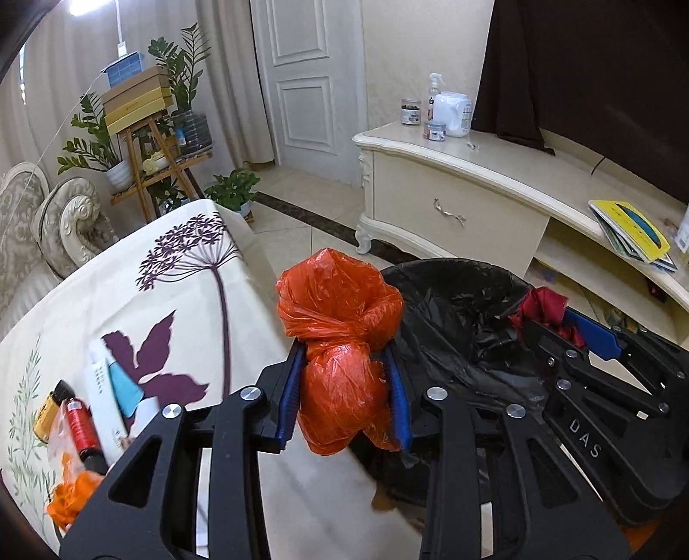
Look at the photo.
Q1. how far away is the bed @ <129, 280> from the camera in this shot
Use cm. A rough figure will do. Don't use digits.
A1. Twenty-two centimetres.

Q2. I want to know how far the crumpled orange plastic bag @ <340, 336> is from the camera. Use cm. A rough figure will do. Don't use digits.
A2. Ten centimetres.

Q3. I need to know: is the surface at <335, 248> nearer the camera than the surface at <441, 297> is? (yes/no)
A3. No.

